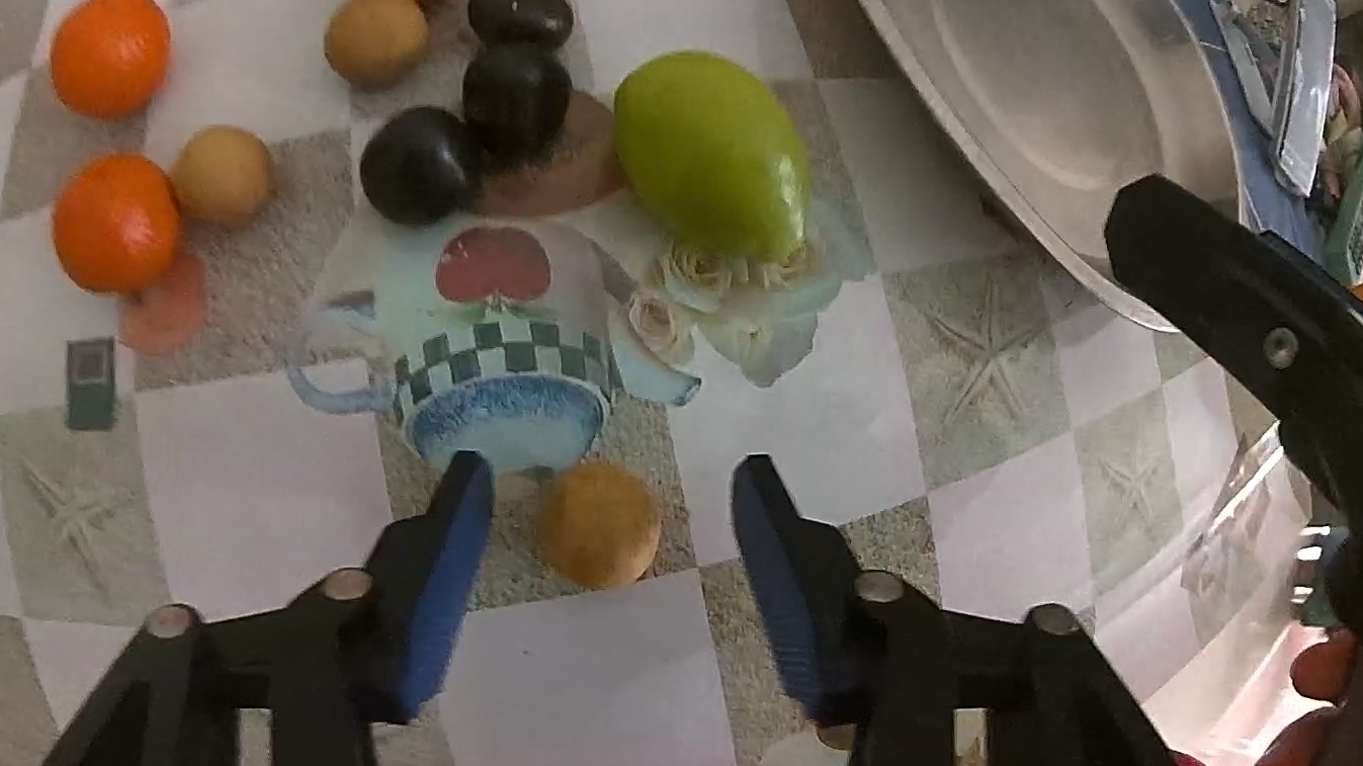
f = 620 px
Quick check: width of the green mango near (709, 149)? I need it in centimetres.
4.2
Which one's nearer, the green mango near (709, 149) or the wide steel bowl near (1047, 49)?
green mango
